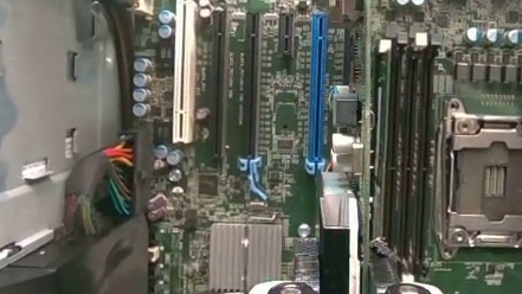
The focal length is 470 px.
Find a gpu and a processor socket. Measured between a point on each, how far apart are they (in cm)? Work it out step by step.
Gpu: pixel (337, 235), depth ≈ 12.7 cm
Processor socket: pixel (493, 177), depth ≈ 29.8 cm
Offset in the image plane ≈ 10.6 cm
Depth offset = 29.8 - 12.7 = 17.1 cm
Distance = √(offset in the image plane² + depth offset²) = √(10.6² + 17.1²) = 20.1 cm
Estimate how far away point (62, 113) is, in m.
0.223
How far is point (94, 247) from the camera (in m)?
0.208
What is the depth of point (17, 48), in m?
0.187
